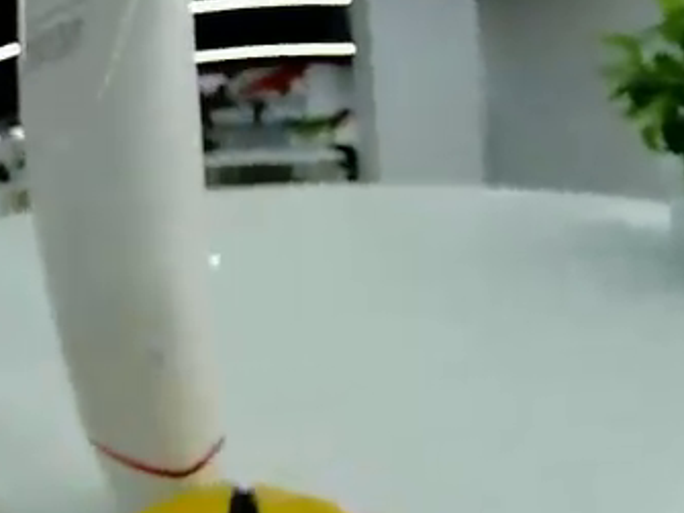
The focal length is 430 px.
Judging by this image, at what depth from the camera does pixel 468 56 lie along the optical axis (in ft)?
8.09

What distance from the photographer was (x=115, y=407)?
0.280 ft

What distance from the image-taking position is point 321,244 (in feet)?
1.51

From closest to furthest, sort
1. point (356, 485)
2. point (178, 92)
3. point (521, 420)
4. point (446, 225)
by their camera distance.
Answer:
point (178, 92) < point (356, 485) < point (521, 420) < point (446, 225)

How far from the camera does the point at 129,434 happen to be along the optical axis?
8.7 centimetres

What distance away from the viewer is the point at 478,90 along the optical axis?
2.53 metres

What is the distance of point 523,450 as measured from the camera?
6.16 inches

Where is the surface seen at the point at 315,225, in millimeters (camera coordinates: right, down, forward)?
(-33, -39, 547)

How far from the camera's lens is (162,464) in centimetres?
9.1

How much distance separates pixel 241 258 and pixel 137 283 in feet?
1.11

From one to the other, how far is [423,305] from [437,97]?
8.209 ft

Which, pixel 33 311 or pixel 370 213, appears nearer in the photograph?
pixel 33 311

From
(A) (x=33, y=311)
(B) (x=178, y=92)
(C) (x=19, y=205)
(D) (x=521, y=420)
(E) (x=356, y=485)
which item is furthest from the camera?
(C) (x=19, y=205)

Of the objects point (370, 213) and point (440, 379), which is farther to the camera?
point (370, 213)

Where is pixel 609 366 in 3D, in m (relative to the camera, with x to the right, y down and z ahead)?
(0.162, 0.058, 0.217)

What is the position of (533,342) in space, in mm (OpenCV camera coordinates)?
(121, 49, 248)

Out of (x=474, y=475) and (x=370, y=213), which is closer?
(x=474, y=475)

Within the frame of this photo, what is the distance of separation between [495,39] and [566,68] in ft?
3.60

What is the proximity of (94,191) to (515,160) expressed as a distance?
3.72m

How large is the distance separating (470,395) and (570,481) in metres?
0.07

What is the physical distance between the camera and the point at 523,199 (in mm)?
807

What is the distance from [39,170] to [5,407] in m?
0.17

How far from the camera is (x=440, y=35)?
95.21 inches
